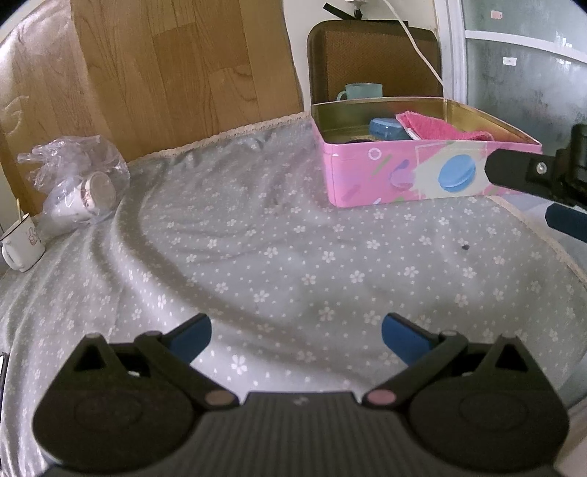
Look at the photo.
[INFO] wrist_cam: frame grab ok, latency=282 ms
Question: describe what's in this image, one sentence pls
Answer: A gripper's dark fingers reach over a table with a grey flowered cloth, which holds a pink open box, a couple of mugs and a clear plastic bag with something white in it.

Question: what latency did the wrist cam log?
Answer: The logged latency was 282 ms.

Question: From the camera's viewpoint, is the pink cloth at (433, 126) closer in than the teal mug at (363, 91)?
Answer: Yep.

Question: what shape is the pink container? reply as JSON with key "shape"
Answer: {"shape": "rectangular"}

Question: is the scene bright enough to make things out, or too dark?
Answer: It's bright enough to make things out clearly.

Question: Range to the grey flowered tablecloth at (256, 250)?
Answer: It's 25.0 cm away.

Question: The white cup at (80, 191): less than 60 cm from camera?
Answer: Yep.

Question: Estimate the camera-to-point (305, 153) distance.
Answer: 44.2 cm or so.

